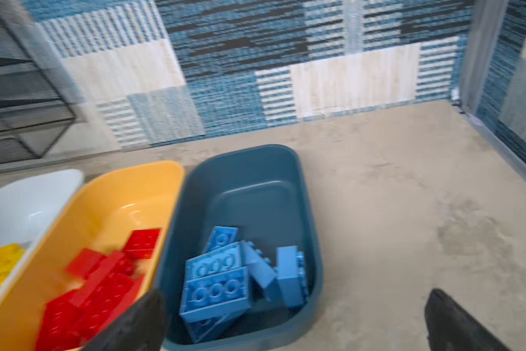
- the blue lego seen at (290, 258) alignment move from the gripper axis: 1 cm to the left / 11 cm down
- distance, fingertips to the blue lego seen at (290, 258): 17 cm
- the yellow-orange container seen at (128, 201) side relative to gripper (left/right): left
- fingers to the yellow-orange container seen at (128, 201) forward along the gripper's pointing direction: 29 cm
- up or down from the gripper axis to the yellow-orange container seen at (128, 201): down
